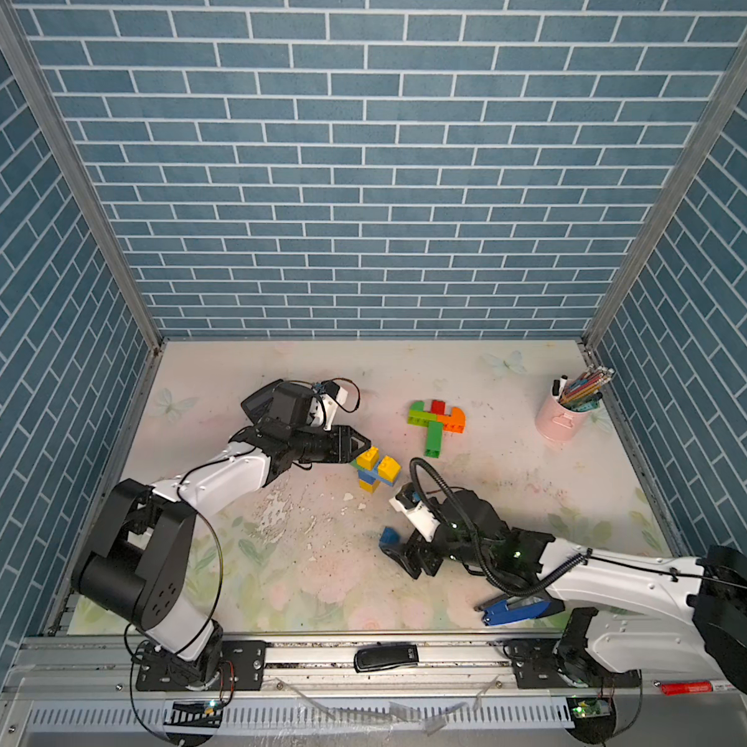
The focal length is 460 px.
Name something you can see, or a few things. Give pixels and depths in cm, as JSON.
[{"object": "orange long lego brick", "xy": [455, 422], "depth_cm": 104.3}, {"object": "lime long lego brick", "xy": [419, 418], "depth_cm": 105.9}, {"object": "pink pencil cup", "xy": [559, 422], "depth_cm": 98.3}, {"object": "coloured pencils bundle", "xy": [581, 393], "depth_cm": 97.0}, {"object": "black usb dongle", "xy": [380, 656], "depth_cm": 73.3}]
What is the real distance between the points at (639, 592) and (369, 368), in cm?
77.9
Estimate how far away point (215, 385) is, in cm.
113.2
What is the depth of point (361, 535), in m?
0.894
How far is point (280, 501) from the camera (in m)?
0.942
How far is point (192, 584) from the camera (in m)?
0.837
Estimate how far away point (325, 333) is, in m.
1.267
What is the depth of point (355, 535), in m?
0.895
